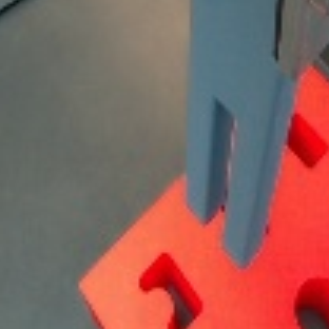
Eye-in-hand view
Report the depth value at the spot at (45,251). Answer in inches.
16.3 inches

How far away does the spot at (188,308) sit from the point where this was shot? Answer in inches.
14.8 inches

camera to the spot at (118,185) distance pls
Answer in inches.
17.1 inches

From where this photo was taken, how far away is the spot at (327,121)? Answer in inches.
15.2 inches

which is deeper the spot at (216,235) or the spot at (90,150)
the spot at (90,150)

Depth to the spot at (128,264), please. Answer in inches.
13.9 inches

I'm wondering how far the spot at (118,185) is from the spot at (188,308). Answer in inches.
4.1 inches

